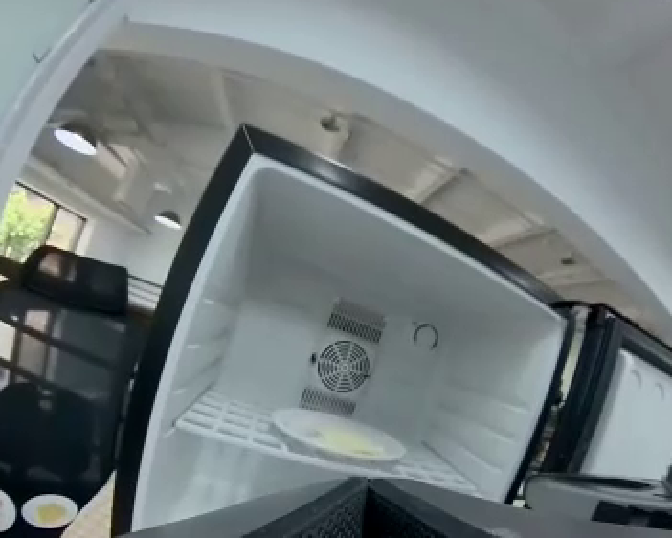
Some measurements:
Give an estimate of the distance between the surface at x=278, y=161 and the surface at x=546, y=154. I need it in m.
1.64

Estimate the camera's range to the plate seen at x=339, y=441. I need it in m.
0.29

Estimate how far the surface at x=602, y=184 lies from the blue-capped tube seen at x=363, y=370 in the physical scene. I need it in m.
Not found.

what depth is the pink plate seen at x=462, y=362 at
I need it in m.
Can't see any pink plate.

